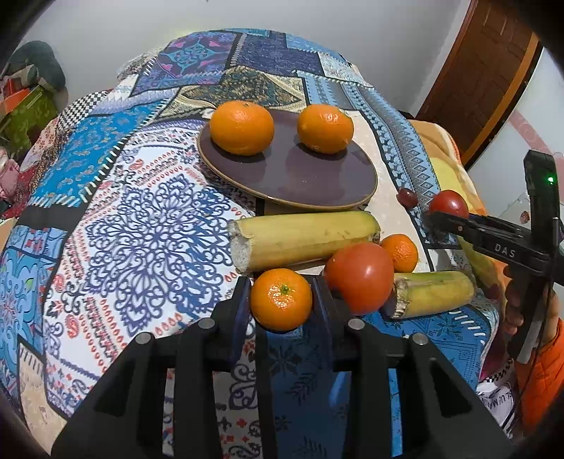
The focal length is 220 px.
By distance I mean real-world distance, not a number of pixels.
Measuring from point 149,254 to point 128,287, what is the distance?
2.8cm

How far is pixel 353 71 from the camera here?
0.460 meters

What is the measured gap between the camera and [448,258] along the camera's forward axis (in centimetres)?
19.3

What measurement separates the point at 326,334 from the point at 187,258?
0.327ft

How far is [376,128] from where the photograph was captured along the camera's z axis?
293 mm

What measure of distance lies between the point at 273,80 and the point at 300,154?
0.747ft

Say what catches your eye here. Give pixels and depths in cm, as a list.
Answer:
- glossy orange mandarin (282,299): 10.5 cm

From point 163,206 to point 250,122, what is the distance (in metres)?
0.106

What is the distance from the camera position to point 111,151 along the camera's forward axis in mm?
185

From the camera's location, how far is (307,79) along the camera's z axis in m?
0.364

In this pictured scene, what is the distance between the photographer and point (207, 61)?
0.343 m

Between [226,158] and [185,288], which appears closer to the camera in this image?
[185,288]

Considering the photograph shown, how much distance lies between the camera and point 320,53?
0.436 meters

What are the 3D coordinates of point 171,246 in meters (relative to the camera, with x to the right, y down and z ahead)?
(-0.076, 0.013, 0.135)

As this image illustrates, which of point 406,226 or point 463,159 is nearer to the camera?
point 406,226

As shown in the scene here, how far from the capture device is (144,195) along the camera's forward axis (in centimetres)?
16.5

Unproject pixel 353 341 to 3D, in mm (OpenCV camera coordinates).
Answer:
(26, 43, 71)

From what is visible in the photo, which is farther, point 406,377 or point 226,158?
point 226,158
